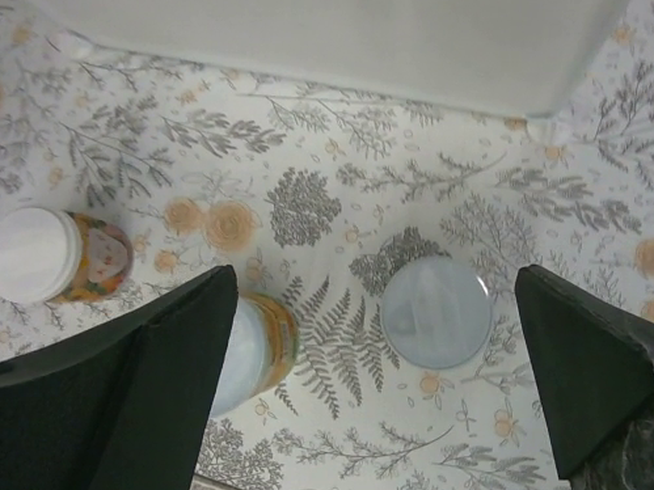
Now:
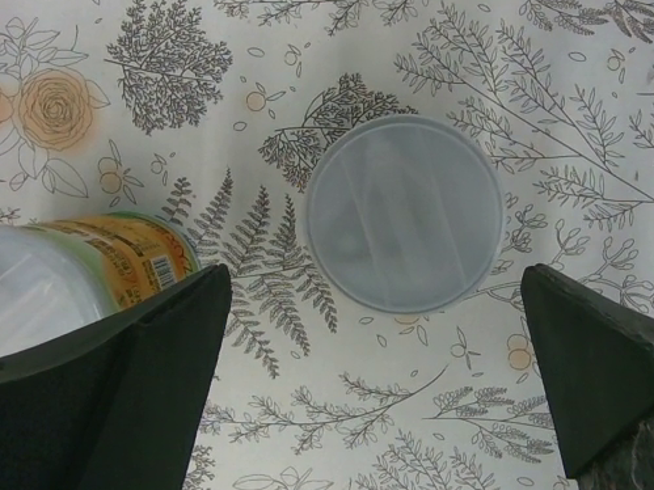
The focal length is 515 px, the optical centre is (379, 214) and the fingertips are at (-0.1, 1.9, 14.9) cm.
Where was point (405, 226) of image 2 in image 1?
[437, 318]
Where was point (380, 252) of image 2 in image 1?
[421, 331]
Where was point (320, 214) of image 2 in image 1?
[388, 305]
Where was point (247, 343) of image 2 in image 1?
[320, 392]
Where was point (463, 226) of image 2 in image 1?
[469, 322]
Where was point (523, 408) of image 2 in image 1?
[502, 465]
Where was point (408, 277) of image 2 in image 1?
[435, 348]
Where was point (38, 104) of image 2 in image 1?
[219, 220]
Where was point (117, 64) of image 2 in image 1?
[271, 203]
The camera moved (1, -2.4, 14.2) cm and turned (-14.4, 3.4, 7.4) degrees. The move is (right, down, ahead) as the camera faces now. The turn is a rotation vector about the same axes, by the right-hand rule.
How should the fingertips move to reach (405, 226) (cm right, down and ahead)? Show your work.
Same point in image 1: (437, 318)
Lens distortion: small
Corrected for the turn = (437, 318) rotated by (14.4, -3.4, -7.4) degrees = (410, 181)
Parallax in y = 181 − 226 = -45 px
Pixels from centre = 181 − 214 = -33 px
Depth = (focal length × move down − pixels from centre × move ahead) ÷ parallax = (515 × (-2.4) − (-33) × 14.2) ÷ (-45) = (-1236 − (-468.6)) ÷ (-45) = -767.4 ÷ (-45) = 17.1 cm
Right of the camera = (x − centre x) × depth ÷ focal length = (405 − 379) × 17.1 ÷ 515 = 0.9 cm
Down from the camera = (y − centre y) × depth ÷ focal length = (226 − 214) × 17.1 ÷ 515 = 0.4 cm
Offset = (right, down, depth) − fingertips = (0.9, 0.4, 17.1) − (-0.1, 1.9, 14.9) = (1.0, -1.5, 2.2) cm
Would closing now pinch that exact spot? no
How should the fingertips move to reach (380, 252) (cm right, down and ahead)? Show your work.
Same point in image 1: (421, 331)
Lens distortion: small
Corrected for the turn = (421, 331) rotated by (14.4, -3.4, -7.4) degrees = (396, 196)
Parallax in y = 196 − 252 = -56 px
Pixels from centre = 196 − 214 = -18 px
Depth = (focal length × move down − pixels from centre × move ahead) ÷ parallax = (515 × (-2.4) − (-18) × 14.2) ÷ (-56) = (-1236 − (-255.6)) ÷ (-56) = -980.4 ÷ (-56) = 17.5 cm
Right of the camera = (x − centre x) × depth ÷ focal length = (380 − 379) × 17.5 ÷ 515 = 0.0 cm
Down from the camera = (y − centre y) × depth ÷ focal length = (252 − 214) × 17.5 ÷ 515 = 1.3 cm
Offset = (right, down, depth) − fingertips = (0.0, 1.3, 17.5) − (-0.1, 1.9, 14.9) = (0.1, -0.6, 2.6) cm
Would closing now pinch that exact spot? no
